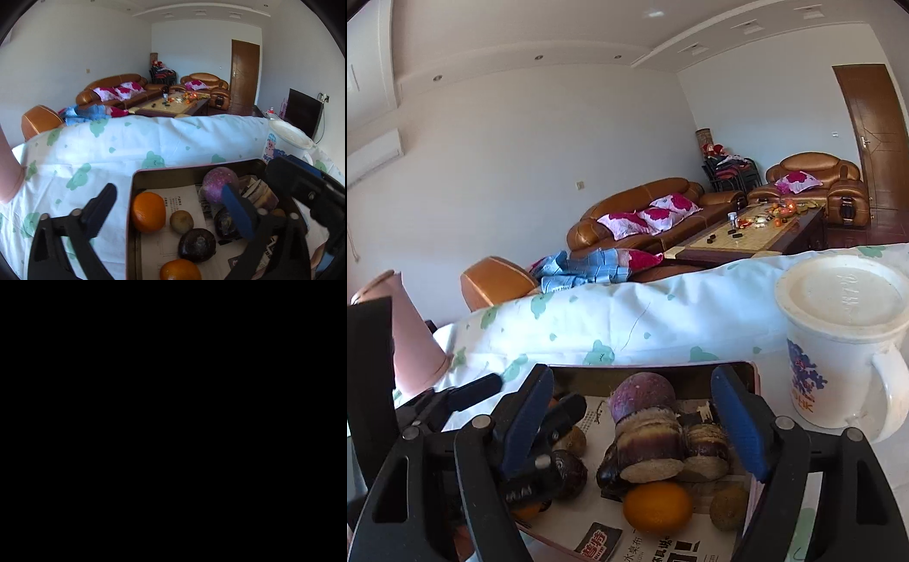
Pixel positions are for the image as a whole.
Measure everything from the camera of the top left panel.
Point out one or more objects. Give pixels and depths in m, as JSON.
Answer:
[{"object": "dark rectangular metal tray", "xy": [193, 171], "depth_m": 0.170}, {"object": "small brown-green round fruit", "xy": [181, 221], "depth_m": 0.124}, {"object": "tangerine", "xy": [148, 212], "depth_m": 0.112}, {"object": "pale purple round fruit", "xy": [219, 184], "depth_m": 0.140}, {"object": "dark purple round fruit", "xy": [197, 245], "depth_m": 0.098}]

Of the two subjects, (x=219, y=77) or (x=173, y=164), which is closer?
(x=173, y=164)

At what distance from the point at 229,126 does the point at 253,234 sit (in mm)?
238

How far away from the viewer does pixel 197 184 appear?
0.627ft

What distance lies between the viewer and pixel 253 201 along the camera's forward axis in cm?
10.3

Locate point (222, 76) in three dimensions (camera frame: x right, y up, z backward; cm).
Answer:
(161.9, 212.4, -333.3)

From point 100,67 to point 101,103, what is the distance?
49.27 inches

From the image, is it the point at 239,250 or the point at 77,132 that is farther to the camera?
the point at 77,132

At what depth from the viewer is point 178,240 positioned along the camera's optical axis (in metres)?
0.12

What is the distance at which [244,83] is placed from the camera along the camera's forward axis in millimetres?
3194

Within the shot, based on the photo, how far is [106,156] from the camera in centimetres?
22.9

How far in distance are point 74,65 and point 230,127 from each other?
9.221ft

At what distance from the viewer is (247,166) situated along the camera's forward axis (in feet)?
0.60

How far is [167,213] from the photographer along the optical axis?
154 mm

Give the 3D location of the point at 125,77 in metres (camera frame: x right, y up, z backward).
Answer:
(-1.035, 1.677, -2.734)

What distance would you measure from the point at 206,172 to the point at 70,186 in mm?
234

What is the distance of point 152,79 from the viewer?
11.924ft

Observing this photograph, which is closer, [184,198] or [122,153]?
[184,198]
